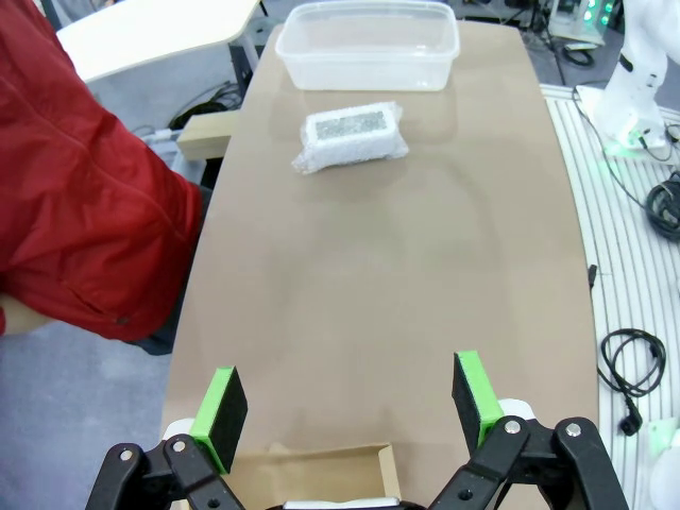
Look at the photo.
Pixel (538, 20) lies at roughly 1818 millimeters from the camera.
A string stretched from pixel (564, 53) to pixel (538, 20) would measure 323 millimeters.
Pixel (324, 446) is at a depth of 443 millimeters.
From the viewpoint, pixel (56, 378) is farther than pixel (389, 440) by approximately 1055 millimeters.
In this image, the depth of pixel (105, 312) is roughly 544 millimeters.
